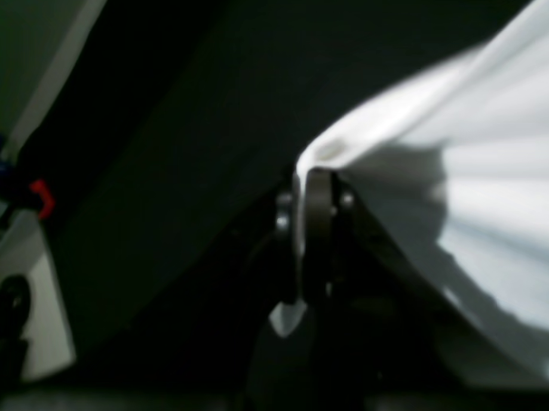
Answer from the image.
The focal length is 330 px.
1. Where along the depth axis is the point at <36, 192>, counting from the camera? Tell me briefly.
The point at <36, 192> lies at roughly 0.437m from the camera.
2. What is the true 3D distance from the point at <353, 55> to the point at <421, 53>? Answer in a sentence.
A string stretched from the point at <353, 55> to the point at <421, 53> would measure 0.042m.
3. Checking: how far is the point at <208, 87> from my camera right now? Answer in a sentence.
The distance between the lens and the point at <208, 87> is 0.276m.
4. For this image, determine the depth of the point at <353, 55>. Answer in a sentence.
The distance between the lens and the point at <353, 55> is 0.199m.
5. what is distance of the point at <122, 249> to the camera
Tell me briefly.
The point at <122, 249> is at a depth of 0.322m.
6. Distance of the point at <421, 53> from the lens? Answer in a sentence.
The range from the camera to the point at <421, 53> is 0.174m.
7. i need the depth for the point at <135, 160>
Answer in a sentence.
The camera sees the point at <135, 160> at a depth of 0.325m.
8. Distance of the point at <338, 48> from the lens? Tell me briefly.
The depth at the point at <338, 48> is 0.207m.
